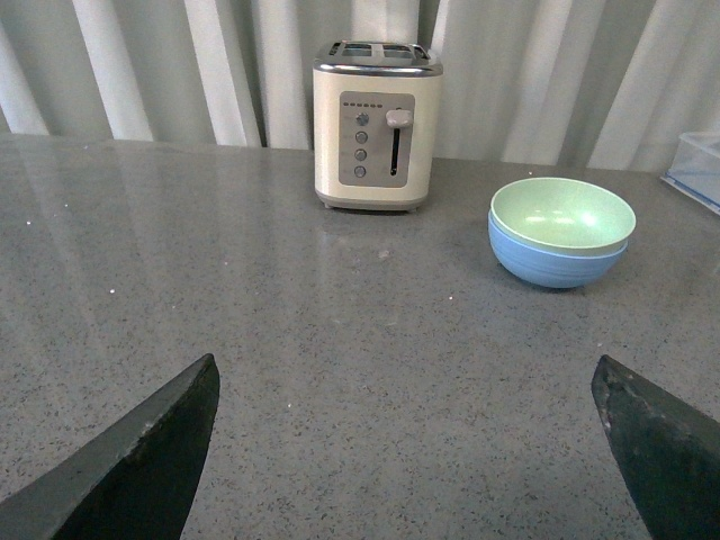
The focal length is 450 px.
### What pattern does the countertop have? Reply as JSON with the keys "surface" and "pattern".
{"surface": "countertop", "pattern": "speckled"}

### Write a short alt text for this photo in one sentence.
A toaster and two stacked bowls sit on a grey countertop in front of a pale curtain, with dark gripper fingers in the foreground.

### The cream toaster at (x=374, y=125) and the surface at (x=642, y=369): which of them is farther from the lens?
cream toaster at (x=374, y=125)

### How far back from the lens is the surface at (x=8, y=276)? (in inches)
17.4

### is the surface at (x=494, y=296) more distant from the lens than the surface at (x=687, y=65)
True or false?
False

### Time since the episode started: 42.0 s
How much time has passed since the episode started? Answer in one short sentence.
42.0 s have passed since the episode started.

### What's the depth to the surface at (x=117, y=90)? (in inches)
29.9

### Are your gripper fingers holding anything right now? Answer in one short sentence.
No, nothing is between your gripper fingers.

